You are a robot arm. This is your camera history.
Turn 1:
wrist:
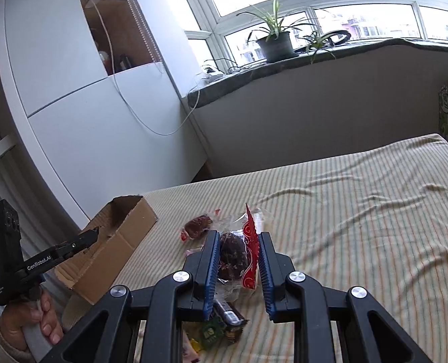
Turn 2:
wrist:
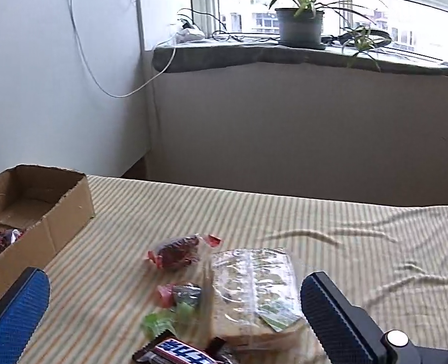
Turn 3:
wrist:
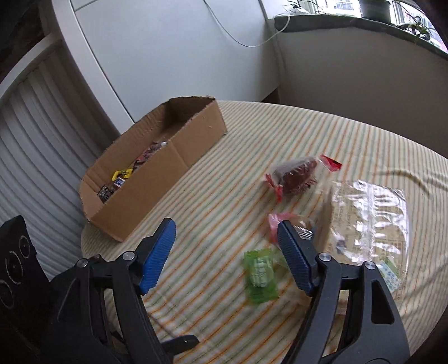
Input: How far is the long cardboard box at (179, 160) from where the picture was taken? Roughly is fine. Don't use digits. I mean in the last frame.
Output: Twenty-three centimetres
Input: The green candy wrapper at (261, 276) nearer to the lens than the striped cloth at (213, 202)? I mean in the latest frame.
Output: Yes
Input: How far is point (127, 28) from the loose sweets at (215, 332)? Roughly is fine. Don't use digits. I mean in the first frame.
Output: One hundred five centimetres
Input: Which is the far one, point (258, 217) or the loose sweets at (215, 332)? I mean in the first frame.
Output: Point (258, 217)
